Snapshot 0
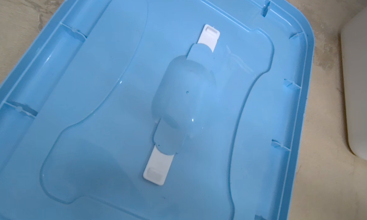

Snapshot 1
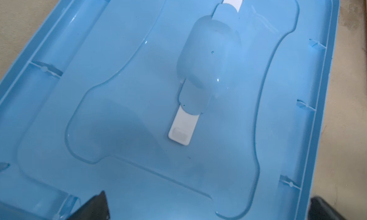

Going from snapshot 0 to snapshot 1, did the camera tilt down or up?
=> down
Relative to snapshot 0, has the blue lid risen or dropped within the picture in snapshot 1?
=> risen
